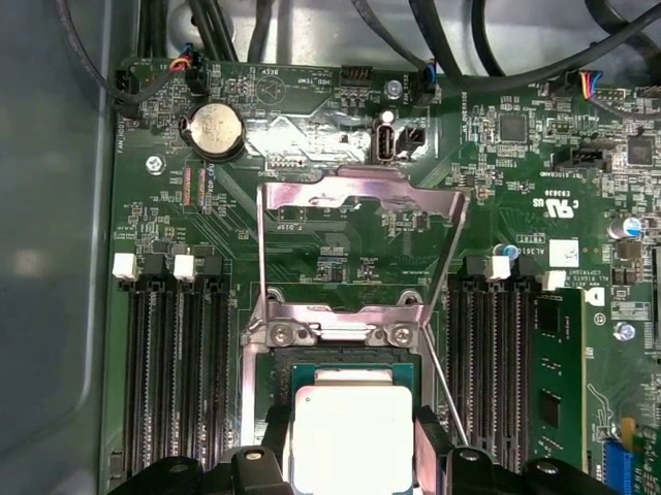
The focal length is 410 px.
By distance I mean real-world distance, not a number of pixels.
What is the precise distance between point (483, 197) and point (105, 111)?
15.4 cm

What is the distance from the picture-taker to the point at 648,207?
176mm

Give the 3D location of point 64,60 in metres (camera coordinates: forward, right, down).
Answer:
(0.129, -0.084, -0.061)

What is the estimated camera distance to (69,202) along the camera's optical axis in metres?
0.134

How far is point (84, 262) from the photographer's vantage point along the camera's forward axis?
0.145 metres

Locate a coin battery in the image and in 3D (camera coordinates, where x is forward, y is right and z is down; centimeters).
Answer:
[213, 130], at (15.8, -4.4, -4.7)

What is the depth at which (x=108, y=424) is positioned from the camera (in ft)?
0.499

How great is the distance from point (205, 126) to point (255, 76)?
0.030 m

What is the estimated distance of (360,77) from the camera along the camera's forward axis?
16.7 centimetres

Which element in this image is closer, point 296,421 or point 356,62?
point 296,421

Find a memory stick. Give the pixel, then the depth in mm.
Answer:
[546, 382], 152 mm

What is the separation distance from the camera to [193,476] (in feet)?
0.308

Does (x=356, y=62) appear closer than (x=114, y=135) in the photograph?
No

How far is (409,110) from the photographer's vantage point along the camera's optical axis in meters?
0.170

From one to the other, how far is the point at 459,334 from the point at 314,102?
4.36 inches

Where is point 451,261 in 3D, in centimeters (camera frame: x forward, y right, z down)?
(16.6, 5.0, 0.4)

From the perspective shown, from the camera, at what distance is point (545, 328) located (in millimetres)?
154

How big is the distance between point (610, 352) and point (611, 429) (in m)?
0.032

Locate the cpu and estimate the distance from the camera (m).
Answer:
[351, 429], 0.144 m
